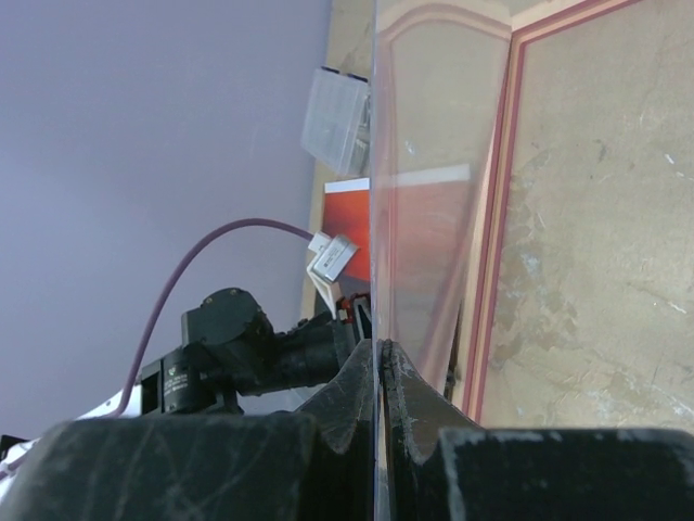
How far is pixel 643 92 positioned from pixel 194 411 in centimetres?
44.0

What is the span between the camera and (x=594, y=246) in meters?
0.34

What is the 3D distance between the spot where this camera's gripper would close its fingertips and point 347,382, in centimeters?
4.8

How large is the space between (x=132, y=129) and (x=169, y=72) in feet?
0.37

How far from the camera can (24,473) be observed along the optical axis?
0.03 meters

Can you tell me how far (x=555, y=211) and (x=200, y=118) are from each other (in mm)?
648

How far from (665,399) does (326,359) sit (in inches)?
10.64

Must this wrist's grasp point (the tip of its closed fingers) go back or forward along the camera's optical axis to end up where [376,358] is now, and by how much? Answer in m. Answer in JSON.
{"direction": "back", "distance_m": 0.027}

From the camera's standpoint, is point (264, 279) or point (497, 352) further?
point (264, 279)

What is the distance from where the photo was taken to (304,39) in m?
0.88

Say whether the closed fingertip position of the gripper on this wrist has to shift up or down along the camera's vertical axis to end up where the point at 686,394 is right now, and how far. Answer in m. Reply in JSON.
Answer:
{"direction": "down", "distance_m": 0.057}

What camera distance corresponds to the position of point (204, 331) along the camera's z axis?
15.82 inches

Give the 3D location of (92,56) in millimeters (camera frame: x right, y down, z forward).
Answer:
(-388, -312, 756)

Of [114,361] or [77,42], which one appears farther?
[114,361]

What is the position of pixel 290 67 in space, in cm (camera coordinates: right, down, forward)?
(-10.2, -35.2, 87.6)

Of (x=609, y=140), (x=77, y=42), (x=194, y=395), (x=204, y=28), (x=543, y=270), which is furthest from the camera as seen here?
(x=204, y=28)

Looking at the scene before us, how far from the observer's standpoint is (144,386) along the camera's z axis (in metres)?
0.46

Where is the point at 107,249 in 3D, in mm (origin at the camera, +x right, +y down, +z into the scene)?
(-386, -18, 798)

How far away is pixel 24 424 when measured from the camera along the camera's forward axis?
0.78 meters

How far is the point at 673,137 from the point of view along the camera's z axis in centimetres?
29.4

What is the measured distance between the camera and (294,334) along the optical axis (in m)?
0.45

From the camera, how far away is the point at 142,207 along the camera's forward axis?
810mm

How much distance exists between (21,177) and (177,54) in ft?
1.00

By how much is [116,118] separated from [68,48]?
11.3 centimetres

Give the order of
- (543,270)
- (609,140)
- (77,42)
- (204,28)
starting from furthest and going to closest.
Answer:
1. (204,28)
2. (77,42)
3. (543,270)
4. (609,140)

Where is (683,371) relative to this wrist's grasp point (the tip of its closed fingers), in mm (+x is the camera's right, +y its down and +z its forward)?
(203, 43, 132)

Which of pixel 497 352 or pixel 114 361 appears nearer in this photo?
pixel 497 352
